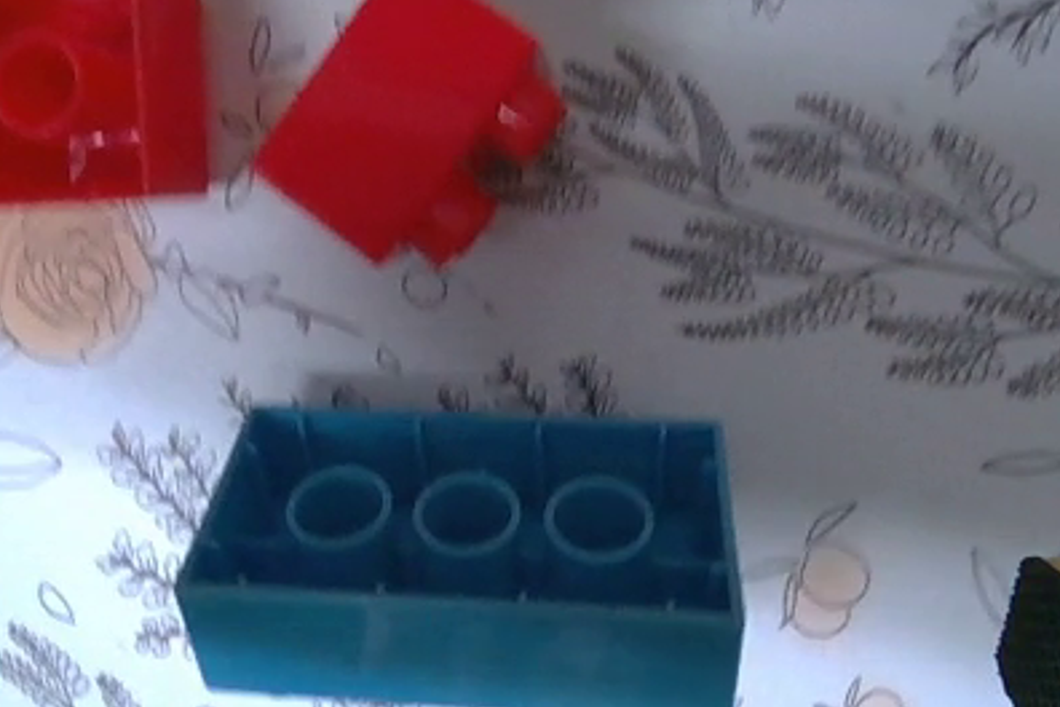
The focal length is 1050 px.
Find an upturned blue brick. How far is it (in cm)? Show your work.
Position in the image: (464, 558)
Opposite edges: (189, 554), (740, 574)
Size in pixels = √((740 - 189)² + (574 - 554)²) = 551 px
Actual size ≈ 6.3 cm
Distance from the camera = focal length · actual size / size in pixels = 1050 · 6.3 / 551 = 12.0 cm
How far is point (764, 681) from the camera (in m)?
0.145
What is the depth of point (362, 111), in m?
0.118
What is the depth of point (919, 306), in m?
0.141
